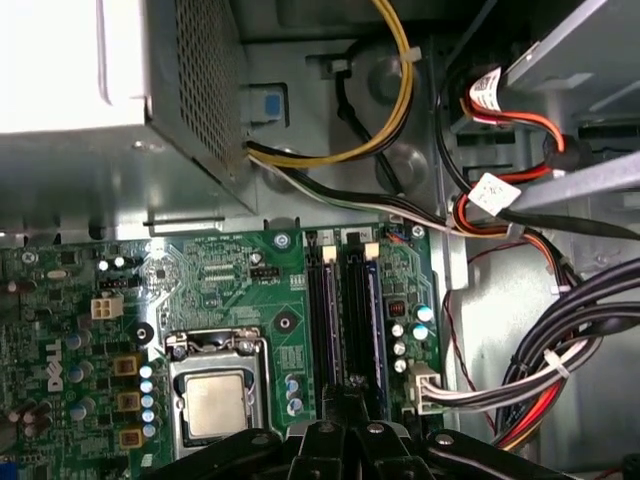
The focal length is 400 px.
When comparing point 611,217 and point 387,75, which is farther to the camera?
point 387,75

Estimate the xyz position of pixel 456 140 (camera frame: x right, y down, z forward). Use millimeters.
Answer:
(78, -59, 222)

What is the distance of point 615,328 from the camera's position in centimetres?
15.1

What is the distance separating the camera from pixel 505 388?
0.163 m

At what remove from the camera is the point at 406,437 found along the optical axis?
0.340 feet

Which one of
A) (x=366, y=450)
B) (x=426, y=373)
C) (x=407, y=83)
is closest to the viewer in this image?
(x=366, y=450)

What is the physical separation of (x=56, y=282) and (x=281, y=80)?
16.4cm

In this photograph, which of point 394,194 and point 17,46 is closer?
point 17,46

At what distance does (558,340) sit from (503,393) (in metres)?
0.032

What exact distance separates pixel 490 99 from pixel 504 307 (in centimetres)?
12.6

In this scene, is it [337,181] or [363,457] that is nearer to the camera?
[363,457]

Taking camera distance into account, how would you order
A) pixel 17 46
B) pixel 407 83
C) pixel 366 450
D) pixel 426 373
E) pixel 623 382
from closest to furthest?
1. pixel 17 46
2. pixel 366 450
3. pixel 407 83
4. pixel 426 373
5. pixel 623 382

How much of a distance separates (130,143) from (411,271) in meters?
0.164

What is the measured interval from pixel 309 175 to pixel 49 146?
0.502ft

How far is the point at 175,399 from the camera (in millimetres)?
201

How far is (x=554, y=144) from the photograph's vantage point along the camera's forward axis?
0.143 meters

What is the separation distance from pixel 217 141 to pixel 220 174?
0.035 ft

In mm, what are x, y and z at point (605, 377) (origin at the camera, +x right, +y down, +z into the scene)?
(171, 79, 234)

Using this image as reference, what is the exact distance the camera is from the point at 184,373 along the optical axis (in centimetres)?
20.2

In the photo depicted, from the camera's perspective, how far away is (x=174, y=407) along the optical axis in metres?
0.201

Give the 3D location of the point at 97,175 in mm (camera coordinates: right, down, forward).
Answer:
(-59, -19, 105)

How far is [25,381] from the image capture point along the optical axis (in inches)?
8.05

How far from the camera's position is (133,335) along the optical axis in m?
0.207
